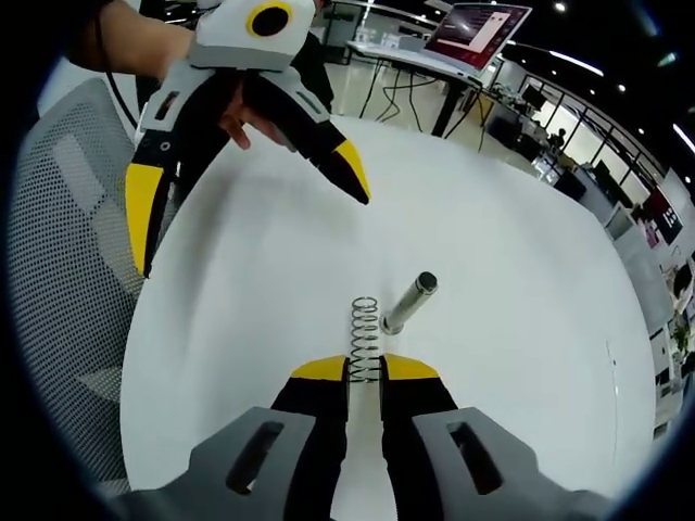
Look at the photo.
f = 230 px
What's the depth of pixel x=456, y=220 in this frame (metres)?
0.24 metres.
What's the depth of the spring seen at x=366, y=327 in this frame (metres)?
0.15 metres.
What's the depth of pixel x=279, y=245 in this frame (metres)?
0.17 metres.
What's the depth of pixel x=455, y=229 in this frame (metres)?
0.23 metres.
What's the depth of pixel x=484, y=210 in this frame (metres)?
0.27 metres.
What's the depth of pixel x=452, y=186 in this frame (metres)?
0.29 metres.
